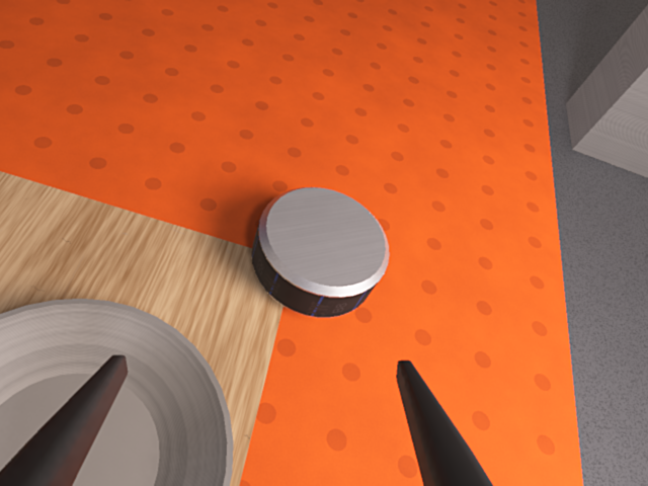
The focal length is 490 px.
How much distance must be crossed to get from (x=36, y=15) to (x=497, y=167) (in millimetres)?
428

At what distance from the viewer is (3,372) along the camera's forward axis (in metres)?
0.231

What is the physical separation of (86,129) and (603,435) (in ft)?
3.721

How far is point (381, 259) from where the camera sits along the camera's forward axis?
12.17 inches

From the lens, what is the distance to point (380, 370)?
0.304 meters

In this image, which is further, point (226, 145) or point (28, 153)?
point (226, 145)

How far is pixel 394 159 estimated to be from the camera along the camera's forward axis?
427mm

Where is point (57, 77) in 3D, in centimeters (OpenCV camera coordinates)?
(-21.0, -13.0, 37.3)

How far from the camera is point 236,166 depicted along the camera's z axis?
371 millimetres

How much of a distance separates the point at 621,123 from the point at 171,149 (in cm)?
160.4

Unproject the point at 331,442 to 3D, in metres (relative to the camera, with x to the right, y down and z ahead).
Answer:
(0.004, 0.108, 0.269)

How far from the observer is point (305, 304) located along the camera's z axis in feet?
0.971

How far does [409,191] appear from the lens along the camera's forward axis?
0.408 metres

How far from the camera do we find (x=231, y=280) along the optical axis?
0.310m

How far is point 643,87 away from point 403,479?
159.3 centimetres

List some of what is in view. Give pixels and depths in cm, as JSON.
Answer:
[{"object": "plate", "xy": [30, 380], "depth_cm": 23.7}, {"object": "can", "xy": [319, 252], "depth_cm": 29.9}]
